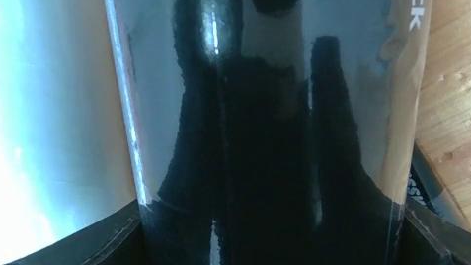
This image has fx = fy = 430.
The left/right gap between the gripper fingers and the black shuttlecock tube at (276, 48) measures 0.006 meters right.
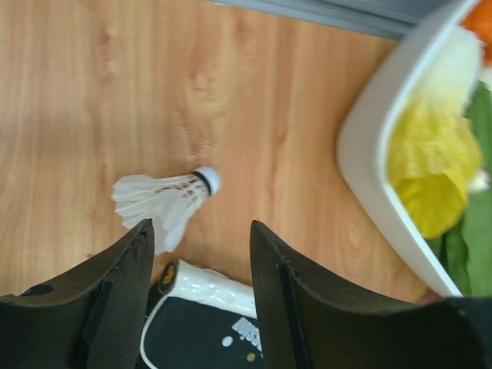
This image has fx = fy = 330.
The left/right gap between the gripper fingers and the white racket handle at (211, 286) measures 0.007 meters right.
